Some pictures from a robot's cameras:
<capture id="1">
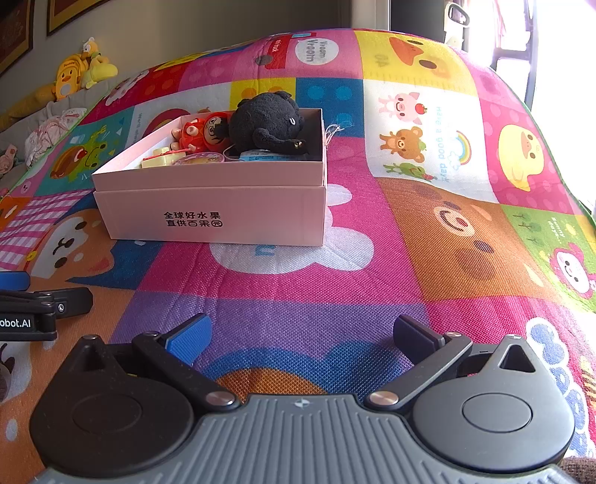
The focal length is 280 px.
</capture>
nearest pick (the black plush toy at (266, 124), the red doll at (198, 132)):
The black plush toy
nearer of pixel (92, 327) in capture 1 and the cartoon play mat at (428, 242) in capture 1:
Pixel (92, 327) in capture 1
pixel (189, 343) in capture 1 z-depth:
11 cm
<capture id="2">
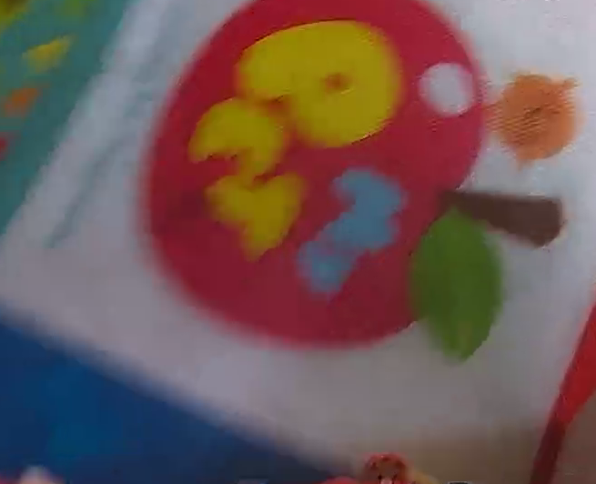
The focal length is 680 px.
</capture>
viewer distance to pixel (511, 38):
21 cm
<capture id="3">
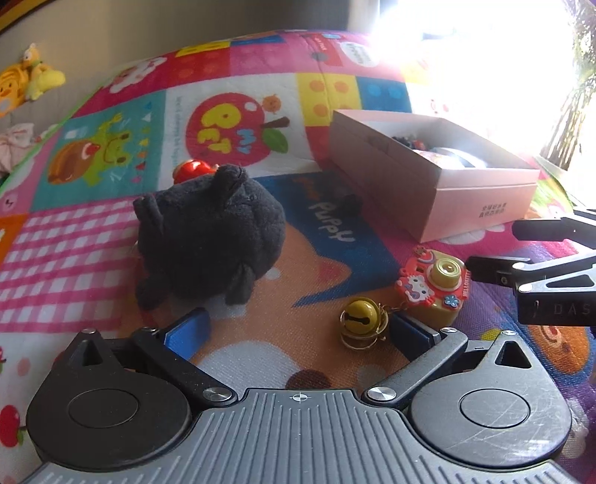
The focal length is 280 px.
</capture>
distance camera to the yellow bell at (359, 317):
14 cm
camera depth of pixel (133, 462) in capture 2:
18 cm
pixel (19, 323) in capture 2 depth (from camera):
21 cm
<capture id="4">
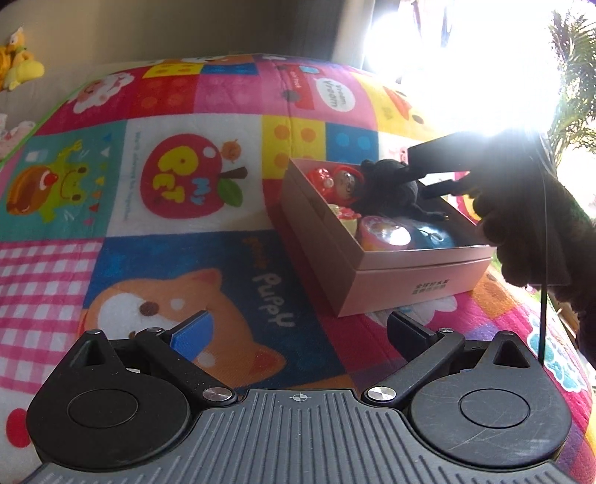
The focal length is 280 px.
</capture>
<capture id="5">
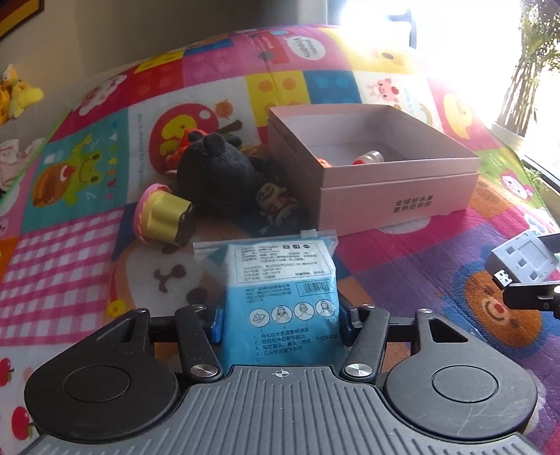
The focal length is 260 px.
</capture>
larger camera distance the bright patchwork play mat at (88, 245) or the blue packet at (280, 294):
The bright patchwork play mat
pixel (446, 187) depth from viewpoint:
22 cm
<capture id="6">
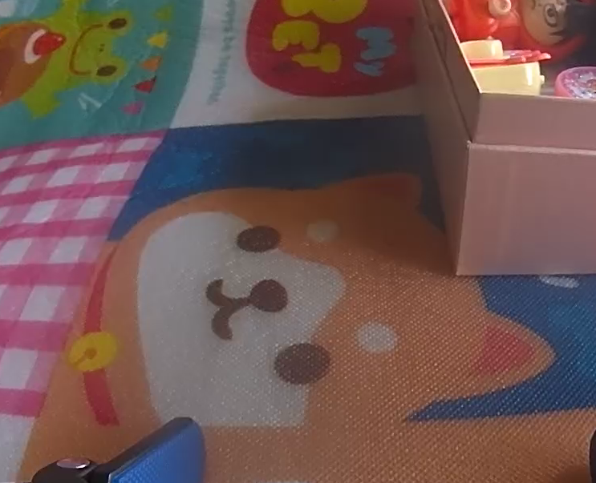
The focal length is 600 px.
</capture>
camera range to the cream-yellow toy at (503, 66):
23 cm
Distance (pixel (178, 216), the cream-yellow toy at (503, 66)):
15 cm
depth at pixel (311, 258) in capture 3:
20 cm
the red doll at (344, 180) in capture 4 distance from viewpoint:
30 cm
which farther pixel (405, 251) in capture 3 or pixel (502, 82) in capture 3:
Pixel (502, 82) in capture 3
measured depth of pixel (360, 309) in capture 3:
14 cm
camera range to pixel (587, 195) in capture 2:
21 cm
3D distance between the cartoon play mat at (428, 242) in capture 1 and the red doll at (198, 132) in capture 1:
28 cm
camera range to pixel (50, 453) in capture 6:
16 cm
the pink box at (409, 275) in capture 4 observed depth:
23 cm
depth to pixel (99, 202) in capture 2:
24 cm
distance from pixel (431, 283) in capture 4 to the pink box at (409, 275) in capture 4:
4 cm
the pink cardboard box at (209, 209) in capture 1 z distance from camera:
19 cm
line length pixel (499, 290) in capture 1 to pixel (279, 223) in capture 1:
17 cm
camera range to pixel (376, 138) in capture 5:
38 cm
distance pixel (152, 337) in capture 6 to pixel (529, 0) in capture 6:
24 cm
